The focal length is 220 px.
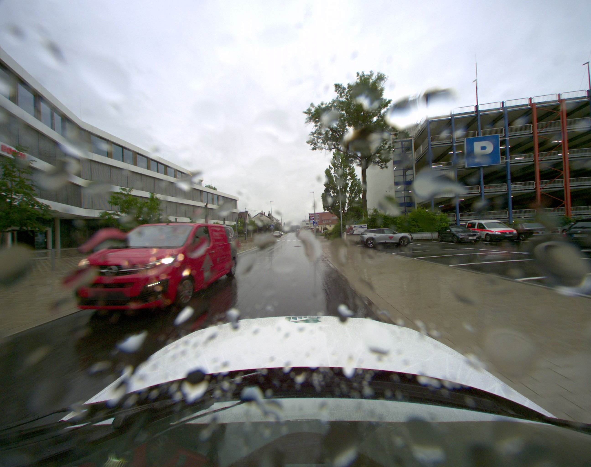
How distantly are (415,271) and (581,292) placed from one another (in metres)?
3.55

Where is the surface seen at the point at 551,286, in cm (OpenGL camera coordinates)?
(571, -122, -501)

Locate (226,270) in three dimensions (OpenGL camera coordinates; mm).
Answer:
(-2356, -1210, -7151)

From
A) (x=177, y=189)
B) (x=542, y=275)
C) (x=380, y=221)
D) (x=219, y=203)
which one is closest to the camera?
(x=542, y=275)

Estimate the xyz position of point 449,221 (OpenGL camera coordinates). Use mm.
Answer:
(15374, 1123, -22714)

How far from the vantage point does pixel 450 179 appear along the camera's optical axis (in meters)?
25.6

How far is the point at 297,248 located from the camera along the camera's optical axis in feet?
117

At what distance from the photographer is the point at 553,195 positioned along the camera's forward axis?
1088 inches

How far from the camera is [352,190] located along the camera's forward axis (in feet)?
128

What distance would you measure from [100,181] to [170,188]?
13.7m

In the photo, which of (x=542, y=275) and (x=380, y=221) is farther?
(x=380, y=221)

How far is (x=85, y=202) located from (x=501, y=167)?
55.2 meters

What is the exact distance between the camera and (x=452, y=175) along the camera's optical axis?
84.1ft

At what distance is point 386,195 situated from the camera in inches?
1330

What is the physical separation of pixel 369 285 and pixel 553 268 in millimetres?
5613

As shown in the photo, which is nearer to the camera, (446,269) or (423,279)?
(423,279)

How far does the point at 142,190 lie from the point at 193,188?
1390cm

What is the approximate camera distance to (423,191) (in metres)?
28.6

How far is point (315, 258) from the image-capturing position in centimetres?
3601

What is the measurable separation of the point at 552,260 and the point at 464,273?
3631 mm

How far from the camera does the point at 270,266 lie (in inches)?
1799

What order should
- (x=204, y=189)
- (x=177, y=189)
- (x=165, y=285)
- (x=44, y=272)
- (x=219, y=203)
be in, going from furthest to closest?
(x=219, y=203) > (x=204, y=189) > (x=177, y=189) > (x=44, y=272) > (x=165, y=285)

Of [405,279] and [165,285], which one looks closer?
[165,285]
